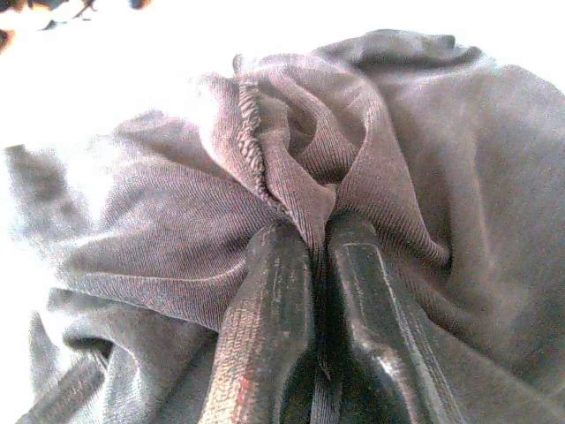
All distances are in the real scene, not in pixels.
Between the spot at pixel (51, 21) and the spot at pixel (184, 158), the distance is 1070 millimeters.
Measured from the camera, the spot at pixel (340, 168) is 97 millimeters away.
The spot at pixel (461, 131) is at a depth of 117 millimeters.
